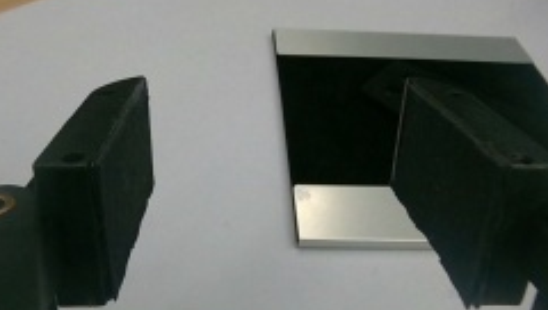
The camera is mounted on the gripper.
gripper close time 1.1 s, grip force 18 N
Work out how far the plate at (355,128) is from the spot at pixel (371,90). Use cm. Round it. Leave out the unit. 4
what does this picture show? A gripper's two black fingers over a light surface, with a flat black and silver rectangular object lying partly behind the right one.
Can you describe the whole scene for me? Two dark gripper fingers reach into view over a plain pale surface. Behind the right finger lies a flat rectangular object with a glossy black middle and silver bands at two opposite ends. The rest of the surface is mostly bare.
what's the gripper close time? 1.1 s
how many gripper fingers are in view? Two
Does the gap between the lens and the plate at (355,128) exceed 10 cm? Yes.
